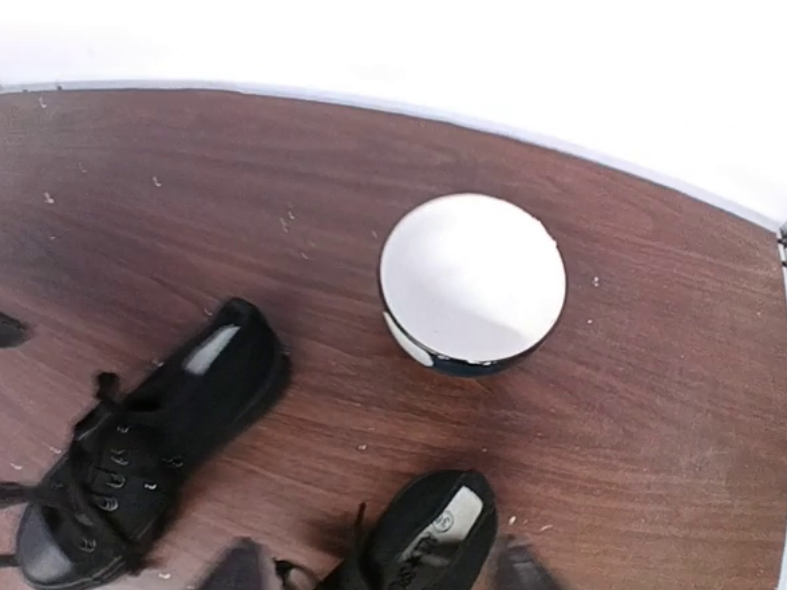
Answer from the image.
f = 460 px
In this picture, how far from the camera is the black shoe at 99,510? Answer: roughly 222 millimetres
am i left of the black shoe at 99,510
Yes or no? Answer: no
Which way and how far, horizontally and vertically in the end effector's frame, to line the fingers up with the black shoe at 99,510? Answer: 164 millimetres left; 109 millimetres down
